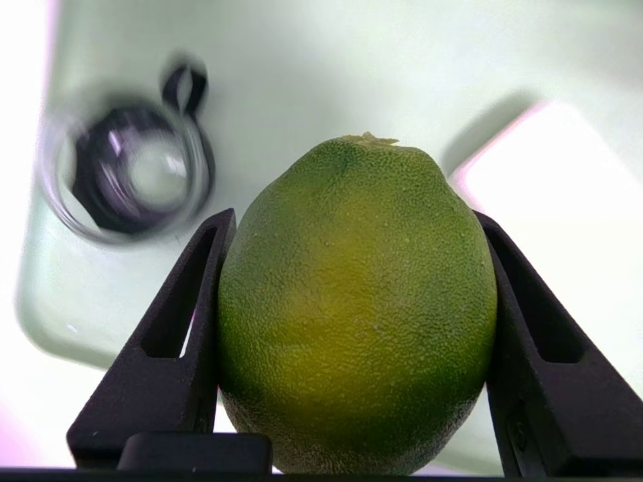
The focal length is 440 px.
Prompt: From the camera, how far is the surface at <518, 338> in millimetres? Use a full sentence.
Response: The surface at <518, 338> sits 85 mm from the camera.

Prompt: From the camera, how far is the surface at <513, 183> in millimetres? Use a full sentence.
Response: The surface at <513, 183> sits 238 mm from the camera.

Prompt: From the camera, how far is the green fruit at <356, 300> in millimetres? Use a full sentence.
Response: The green fruit at <356, 300> sits 80 mm from the camera.

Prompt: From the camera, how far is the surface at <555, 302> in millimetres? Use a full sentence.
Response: The surface at <555, 302> sits 94 mm from the camera.

